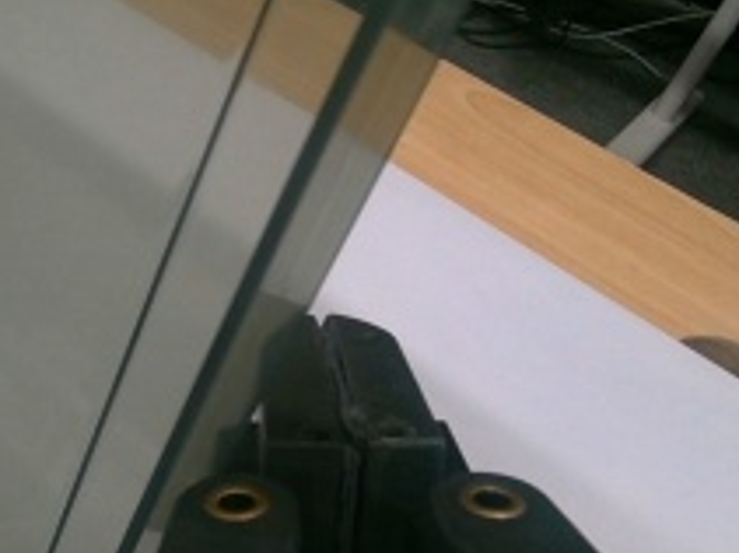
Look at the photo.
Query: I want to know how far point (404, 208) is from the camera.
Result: ~0.250 meters
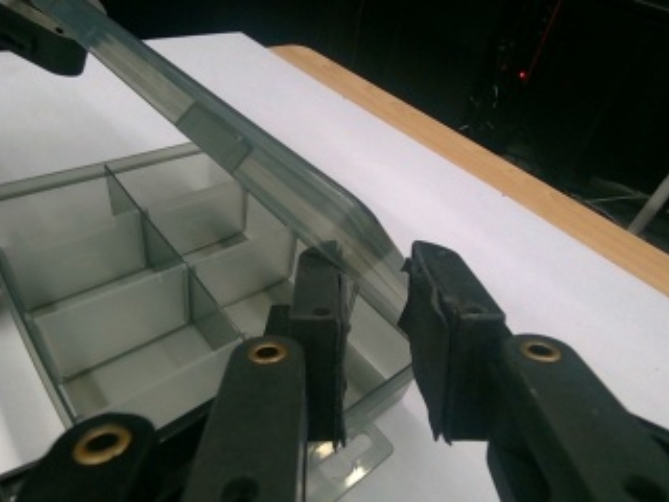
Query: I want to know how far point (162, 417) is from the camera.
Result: ~0.171 meters
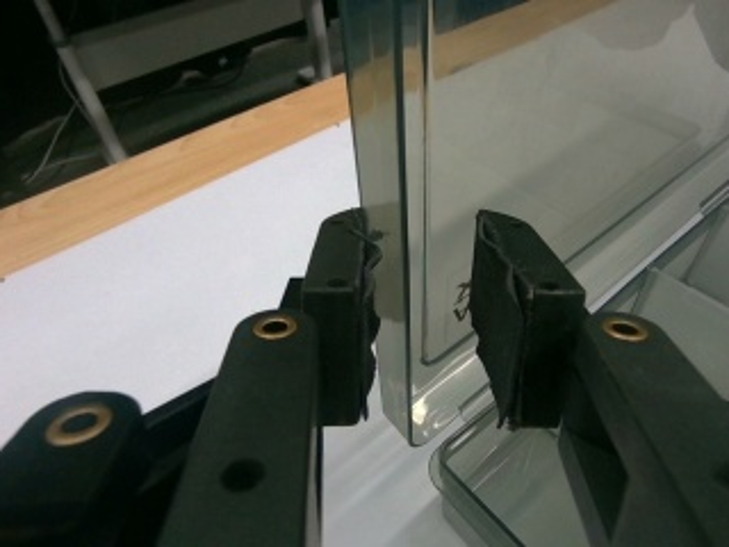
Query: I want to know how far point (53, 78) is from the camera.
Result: ~1.577 meters
